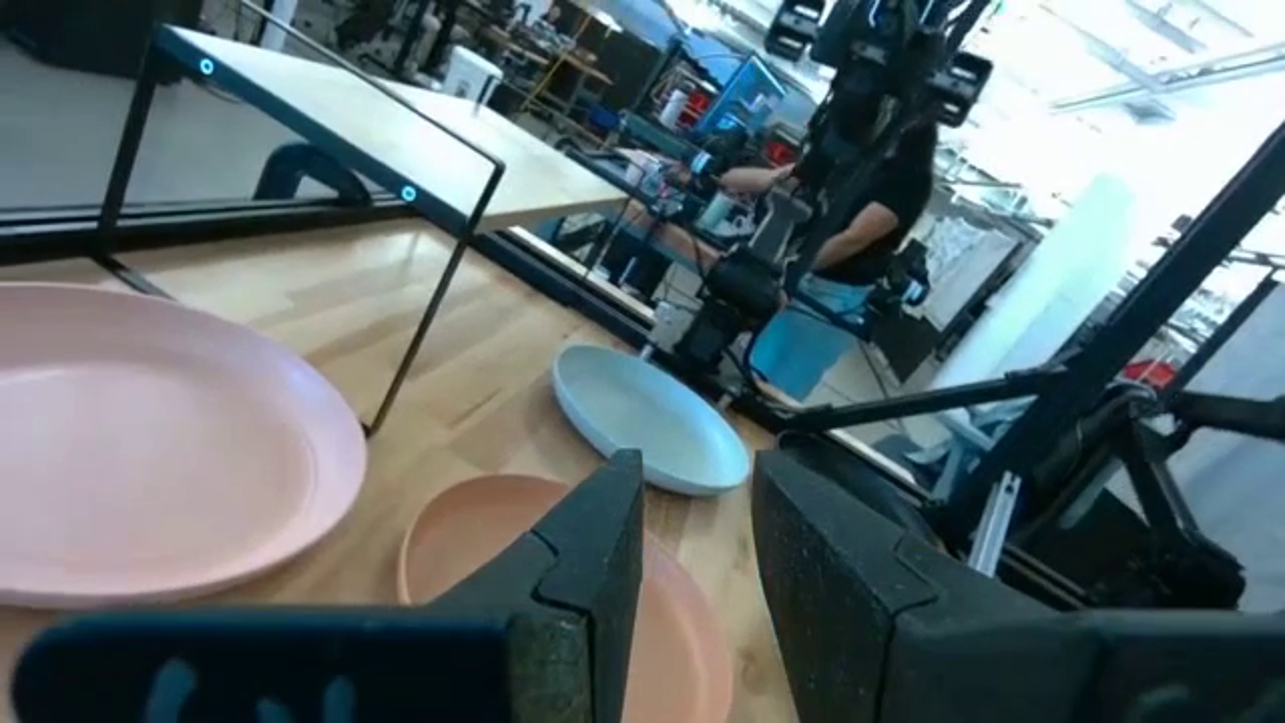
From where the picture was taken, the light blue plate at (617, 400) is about 617 mm away.
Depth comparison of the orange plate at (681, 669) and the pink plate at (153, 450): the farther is the orange plate.
